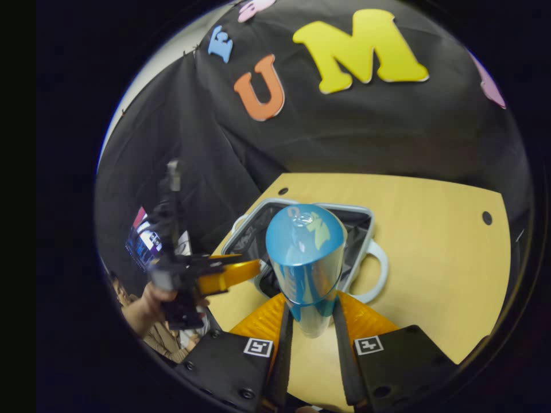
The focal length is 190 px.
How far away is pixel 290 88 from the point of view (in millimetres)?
550

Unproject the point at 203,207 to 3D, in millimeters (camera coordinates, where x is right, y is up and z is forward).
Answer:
(-455, 4, 1128)

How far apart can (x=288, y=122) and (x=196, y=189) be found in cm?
66.4

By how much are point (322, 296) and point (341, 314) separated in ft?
0.108

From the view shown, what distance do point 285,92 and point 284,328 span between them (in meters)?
0.729

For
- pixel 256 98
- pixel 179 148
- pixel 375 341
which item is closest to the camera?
pixel 375 341

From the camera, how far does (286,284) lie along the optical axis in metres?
0.073

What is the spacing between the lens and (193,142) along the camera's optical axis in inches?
31.60

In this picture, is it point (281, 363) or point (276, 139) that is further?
point (276, 139)

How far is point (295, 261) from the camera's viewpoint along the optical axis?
0.062 meters

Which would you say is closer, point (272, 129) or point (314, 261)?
point (314, 261)

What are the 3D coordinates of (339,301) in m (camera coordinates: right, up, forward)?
(0.040, -0.071, 0.104)

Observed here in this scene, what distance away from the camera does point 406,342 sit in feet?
0.151

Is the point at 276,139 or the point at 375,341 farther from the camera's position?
the point at 276,139

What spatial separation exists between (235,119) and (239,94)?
0.123 metres

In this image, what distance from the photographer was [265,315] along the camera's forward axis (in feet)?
0.318

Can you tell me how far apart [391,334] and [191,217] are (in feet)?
4.359

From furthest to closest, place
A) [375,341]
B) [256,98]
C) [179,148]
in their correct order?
[179,148], [256,98], [375,341]

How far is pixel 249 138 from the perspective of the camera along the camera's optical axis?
0.753 metres

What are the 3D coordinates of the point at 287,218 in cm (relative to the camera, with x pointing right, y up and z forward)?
(0.5, -0.5, 7.4)

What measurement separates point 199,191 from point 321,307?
3.510ft

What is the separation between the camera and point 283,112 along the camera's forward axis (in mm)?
637

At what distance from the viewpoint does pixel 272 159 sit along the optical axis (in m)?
0.823
